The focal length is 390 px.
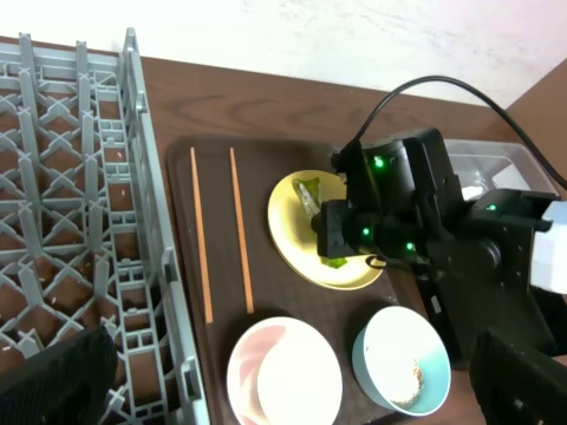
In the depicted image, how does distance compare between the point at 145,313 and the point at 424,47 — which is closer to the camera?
the point at 145,313

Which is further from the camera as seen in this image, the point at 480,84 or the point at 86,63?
the point at 480,84

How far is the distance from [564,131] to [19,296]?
1.07 metres

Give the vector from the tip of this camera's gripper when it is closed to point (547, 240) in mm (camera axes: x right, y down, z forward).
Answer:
(184, -14, 168)

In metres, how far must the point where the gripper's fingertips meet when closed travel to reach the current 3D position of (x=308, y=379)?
0.34

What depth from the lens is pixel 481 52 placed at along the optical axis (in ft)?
2.57

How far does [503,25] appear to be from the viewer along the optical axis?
73.5cm

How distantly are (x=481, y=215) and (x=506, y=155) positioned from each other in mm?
515

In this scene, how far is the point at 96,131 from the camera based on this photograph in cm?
46.6

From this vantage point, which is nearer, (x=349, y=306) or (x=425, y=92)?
(x=349, y=306)

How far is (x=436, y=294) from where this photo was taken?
20.82 inches

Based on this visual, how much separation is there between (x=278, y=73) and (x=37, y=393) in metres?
0.68

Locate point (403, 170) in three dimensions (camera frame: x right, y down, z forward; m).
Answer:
(0.102, -0.036, 0.326)

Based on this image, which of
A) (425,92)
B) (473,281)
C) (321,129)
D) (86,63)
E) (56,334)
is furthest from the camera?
(425,92)

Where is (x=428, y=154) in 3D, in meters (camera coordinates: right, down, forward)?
(0.118, -0.048, 0.312)

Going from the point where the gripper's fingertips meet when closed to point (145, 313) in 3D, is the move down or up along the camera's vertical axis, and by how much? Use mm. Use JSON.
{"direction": "down", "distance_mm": 66}

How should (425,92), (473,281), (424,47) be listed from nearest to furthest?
(473,281) < (424,47) < (425,92)

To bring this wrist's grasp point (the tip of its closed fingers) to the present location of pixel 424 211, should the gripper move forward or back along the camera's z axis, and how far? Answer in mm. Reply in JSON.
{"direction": "forward", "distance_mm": 229}

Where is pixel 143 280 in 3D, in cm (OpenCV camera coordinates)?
(-14.3, 7.0, 39.4)

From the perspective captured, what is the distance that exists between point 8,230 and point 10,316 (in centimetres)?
8.3

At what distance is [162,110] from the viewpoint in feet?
1.78

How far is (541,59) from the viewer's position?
2.814 feet

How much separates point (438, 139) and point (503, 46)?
0.64 meters

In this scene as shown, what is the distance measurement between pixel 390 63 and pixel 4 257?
691 millimetres

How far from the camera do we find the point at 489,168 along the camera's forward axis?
2.440ft

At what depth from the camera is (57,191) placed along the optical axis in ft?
1.34

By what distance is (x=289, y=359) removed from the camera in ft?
1.36
